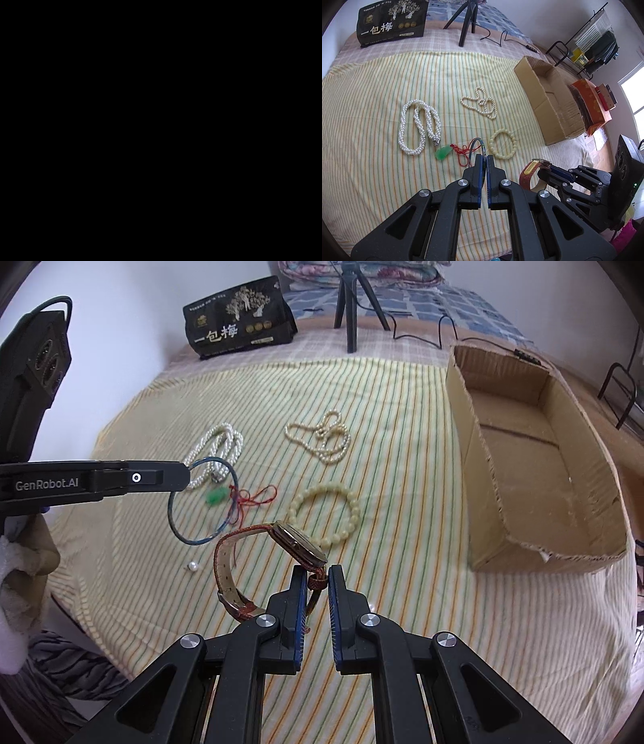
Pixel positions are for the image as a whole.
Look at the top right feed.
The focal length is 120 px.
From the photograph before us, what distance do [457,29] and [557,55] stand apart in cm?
229.0

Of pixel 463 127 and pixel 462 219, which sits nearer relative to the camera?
pixel 462 219

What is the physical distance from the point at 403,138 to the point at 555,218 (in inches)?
8.21

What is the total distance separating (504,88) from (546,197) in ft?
0.883

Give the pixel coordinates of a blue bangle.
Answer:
[476, 143]

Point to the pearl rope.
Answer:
[419, 128]

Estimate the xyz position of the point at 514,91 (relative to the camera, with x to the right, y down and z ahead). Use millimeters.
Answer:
(79, -89, 302)

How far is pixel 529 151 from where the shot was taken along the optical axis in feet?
0.821

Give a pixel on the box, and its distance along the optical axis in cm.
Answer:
(549,104), 24.6 cm

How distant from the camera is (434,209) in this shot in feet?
0.202

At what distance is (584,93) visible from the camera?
1.212 metres

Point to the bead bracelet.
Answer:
[503,143]

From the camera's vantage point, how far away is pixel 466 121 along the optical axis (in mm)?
219

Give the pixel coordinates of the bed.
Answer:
(372, 180)

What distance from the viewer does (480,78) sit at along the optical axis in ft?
0.914

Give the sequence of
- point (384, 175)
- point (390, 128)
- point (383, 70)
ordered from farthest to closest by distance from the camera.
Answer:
point (383, 70), point (390, 128), point (384, 175)

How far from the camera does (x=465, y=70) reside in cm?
26.9

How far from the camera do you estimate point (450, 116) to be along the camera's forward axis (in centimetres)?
21.3

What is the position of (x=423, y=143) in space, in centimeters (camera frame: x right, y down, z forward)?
(-9.3, 2.6, 17.5)

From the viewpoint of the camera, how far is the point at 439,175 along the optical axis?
0.171 metres

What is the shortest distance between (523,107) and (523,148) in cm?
10.4

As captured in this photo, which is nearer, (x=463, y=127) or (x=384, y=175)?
(x=384, y=175)
